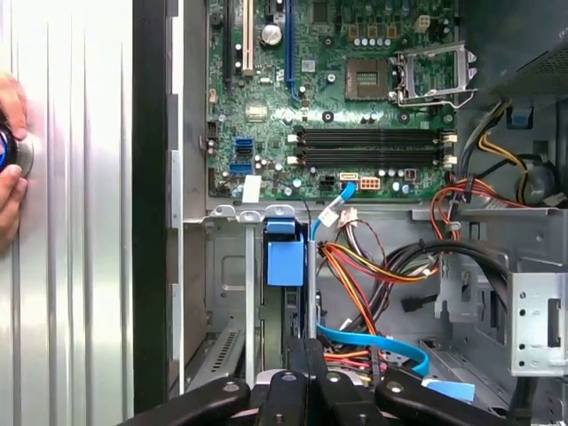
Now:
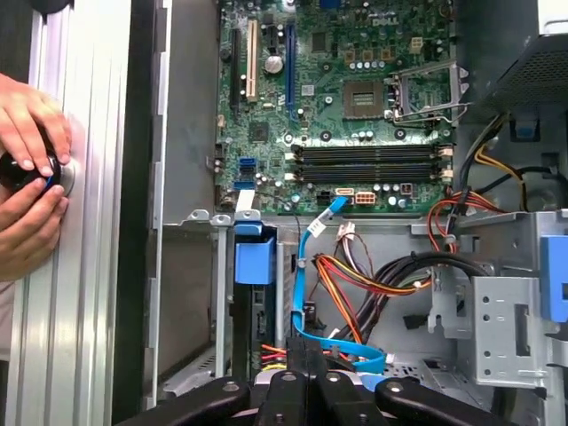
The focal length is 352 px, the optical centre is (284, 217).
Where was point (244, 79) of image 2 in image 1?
[239, 50]
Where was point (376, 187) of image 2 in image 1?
[381, 173]
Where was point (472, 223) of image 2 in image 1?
[482, 212]
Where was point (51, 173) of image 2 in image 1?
[3, 150]
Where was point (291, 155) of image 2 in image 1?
[294, 137]
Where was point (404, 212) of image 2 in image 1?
[406, 198]
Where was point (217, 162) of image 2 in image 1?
[211, 143]
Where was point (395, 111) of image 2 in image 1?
[399, 93]
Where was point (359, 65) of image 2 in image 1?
[364, 41]
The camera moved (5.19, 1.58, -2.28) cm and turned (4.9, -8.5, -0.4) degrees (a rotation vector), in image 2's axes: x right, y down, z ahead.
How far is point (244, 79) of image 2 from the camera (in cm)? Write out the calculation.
Same point in image 1: (239, 50)
Lens distortion: small
With the camera's turn undone = (239, 50) rotated by (-4.9, 8.5, 0.4) degrees = (293, 87)
Shift in x = 293 - 244 = 49 px
Pixels from centre = 293 - 284 = 9 px
Depth = (focal length * move right - pixels from centre * move ahead) / shift = (352 * 5.19 - 9 * (-2.28)) / 49 = (1826.88 - (-20.52)) / 49 = 1847.4 / 49 = 37.7 cm
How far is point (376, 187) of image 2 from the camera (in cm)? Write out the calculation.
Same point in image 1: (381, 173)
Lens distortion: small
With the camera's turn undone = (381, 173) rotated by (-4.9, 8.5, 0.4) degrees = (439, 203)
Shift in x = 439 - 376 = 63 px
Pixels from centre = 439 - 284 = 155 px
Depth = (focal length * move right - pixels from centre * move ahead) / shift = (352 * 5.19 - 155 * (-2.28)) / 63 = (1826.88 - (-353.4)) / 63 = 2180.28 / 63 = 34.6 cm
